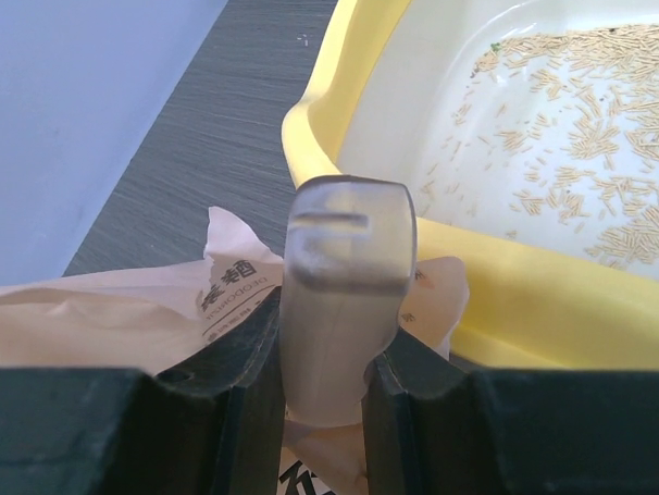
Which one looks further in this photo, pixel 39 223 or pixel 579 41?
pixel 39 223

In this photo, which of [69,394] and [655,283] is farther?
[655,283]

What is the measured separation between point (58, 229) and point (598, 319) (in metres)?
0.576

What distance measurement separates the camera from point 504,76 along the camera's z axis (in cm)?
31.6

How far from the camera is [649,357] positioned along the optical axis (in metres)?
0.122

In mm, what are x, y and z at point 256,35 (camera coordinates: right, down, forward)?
(-83, -240, 481)

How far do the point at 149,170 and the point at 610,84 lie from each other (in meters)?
0.438

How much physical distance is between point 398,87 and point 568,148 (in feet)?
0.390

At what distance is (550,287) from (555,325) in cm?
2.1

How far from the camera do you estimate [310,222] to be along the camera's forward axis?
0.089m

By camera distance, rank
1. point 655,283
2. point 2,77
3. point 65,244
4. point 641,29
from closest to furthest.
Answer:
point 655,283 < point 641,29 < point 2,77 < point 65,244

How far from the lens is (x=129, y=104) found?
54.1cm

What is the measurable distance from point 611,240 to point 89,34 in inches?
21.91

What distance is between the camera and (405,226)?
9.0 centimetres

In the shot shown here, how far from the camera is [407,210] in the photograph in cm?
9.2

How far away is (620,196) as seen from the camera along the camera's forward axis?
25.2 cm

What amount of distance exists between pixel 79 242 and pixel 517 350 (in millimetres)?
486

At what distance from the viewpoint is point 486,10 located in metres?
0.320

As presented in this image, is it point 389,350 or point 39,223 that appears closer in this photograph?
point 389,350

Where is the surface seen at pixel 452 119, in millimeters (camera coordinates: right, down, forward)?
(94, -97, 322)

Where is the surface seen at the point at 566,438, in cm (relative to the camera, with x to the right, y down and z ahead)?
(1.8, 1.4, 3.1)

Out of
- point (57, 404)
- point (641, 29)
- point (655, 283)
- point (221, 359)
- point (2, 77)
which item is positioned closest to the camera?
point (57, 404)

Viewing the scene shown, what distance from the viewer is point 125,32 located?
0.515 meters
